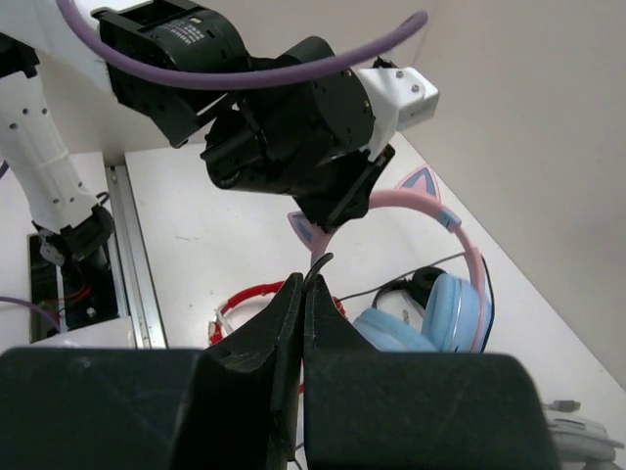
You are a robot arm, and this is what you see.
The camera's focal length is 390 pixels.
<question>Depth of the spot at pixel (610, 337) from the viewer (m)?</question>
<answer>Approximately 0.666 m.</answer>
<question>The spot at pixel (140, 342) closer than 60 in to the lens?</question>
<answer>Yes.</answer>
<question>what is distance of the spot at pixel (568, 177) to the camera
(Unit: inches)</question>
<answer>Approximately 26.4 in.</answer>
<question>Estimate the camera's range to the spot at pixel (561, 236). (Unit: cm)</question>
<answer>Approximately 70.8 cm.</answer>
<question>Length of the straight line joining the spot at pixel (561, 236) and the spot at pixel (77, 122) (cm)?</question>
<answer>Approximately 93.2 cm.</answer>
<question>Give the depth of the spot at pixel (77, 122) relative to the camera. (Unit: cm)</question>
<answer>Approximately 71.6 cm.</answer>
